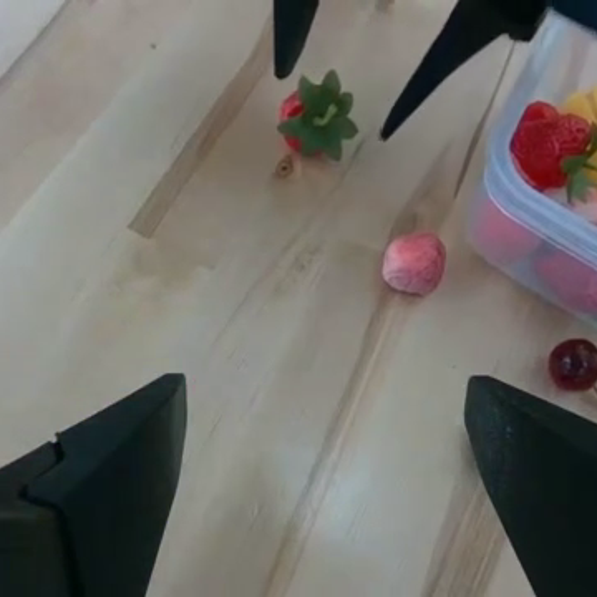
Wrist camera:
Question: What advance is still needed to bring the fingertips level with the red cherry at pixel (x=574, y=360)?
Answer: 11.3cm.

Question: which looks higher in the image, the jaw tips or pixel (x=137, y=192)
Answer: Pixel (x=137, y=192).

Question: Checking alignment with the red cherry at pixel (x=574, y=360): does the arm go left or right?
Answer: Right.

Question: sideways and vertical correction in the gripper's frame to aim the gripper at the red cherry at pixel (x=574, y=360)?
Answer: 11.7cm to the right and 4.6cm down.

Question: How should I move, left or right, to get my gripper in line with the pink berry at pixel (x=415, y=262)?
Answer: Right.

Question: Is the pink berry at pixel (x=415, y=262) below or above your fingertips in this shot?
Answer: Above.

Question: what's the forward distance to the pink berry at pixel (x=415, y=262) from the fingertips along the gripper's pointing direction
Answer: 13.0cm.

